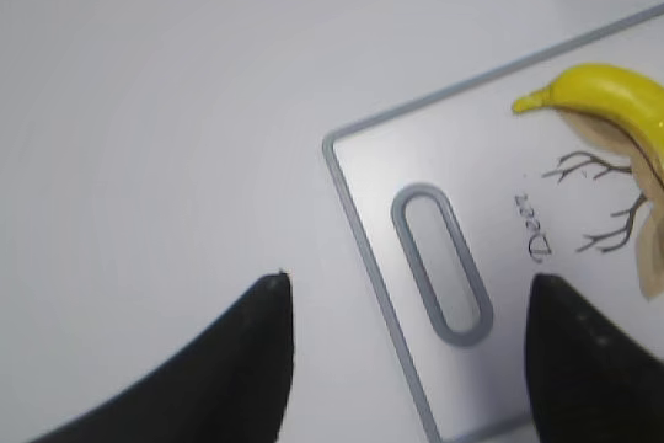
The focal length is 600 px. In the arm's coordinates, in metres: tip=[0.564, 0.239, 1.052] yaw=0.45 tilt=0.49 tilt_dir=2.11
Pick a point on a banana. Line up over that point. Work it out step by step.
Banana: at (624, 97)
Spot straight below the gripper: (418, 265)
Error right in the picture ≈ 0.123 m
Error up in the picture ≈ 0.104 m
Picture right, in the arm's axes = (cos(yaw), sin(yaw)) = (cos(0.45), sin(0.45)) = (0.900, 0.435)
Picture up, in the arm's axes = (-sin(yaw), cos(yaw)) = (-0.435, 0.900)
Move = error right × picture right + error up × picture up = 0.123 × (0.900, 0.435) + 0.104 × (-0.435, 0.900) = (0.065, 0.147) m
Target = tip + move = (0.564, 0.239) + (0.065, 0.147) = (0.629, 0.386) m
Length of the move = √(0.065² + 0.147²) = 0.161 m
Lined up before moving (within 0.02 m)? 0.161 ≥ 0.02, so no
